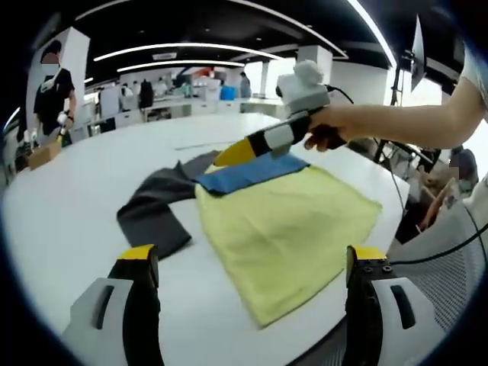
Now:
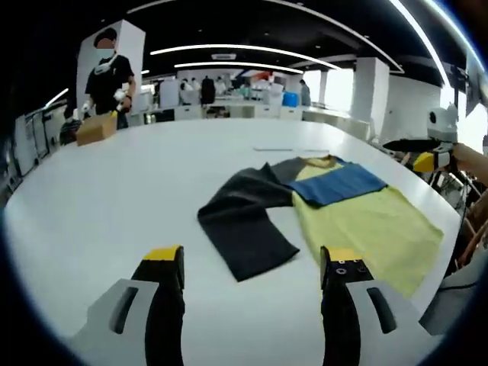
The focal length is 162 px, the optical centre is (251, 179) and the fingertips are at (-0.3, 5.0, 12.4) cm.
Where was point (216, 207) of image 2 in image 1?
[131, 207]
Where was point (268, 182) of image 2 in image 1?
[176, 179]
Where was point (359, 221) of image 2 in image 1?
[266, 204]
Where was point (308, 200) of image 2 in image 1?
[210, 190]
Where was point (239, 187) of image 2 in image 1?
[150, 187]
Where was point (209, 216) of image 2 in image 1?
[125, 215]
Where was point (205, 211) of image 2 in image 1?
[123, 211]
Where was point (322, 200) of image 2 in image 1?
[226, 188]
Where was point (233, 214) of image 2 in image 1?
[143, 211]
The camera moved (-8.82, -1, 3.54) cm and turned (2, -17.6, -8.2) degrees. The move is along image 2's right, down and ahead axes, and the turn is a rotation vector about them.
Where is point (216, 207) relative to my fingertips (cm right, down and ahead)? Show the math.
Match in image 1: (131, 207)
Lens distortion: too large to triangulate
Depth by eye ~ 24.1 cm
Right of the camera = (x - centre x) * depth / focal length = (216 - 251) * 24.1 / 162 = -5.2 cm
Down from the camera = (y - centre y) * depth / focal length = (207 - 179) * 24.1 / 162 = 4.2 cm
From the fingertips = (right, down, depth) - fingertips = (-5.2, 4.2, 24.1) - (-0.3, 5.0, 12.4) = (-4.9, -0.8, 11.7) cm
Between the fingers? no
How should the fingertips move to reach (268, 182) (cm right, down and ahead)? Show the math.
Match in image 1: (176, 179)
Lens distortion: too large to triangulate
Depth by eye ~ 31.1 cm
Right of the camera = (x - centre x) * depth / focal length = (268 - 251) * 31.1 / 162 = 3.3 cm
Down from the camera = (y - centre y) * depth / focal length = (182 - 179) * 31.1 / 162 = 0.6 cm
From the fingertips = (right, down, depth) - fingertips = (3.3, 0.6, 31.1) - (-0.3, 5.0, 12.4) = (3.6, -4.4, 18.7) cm
Between the fingers? no
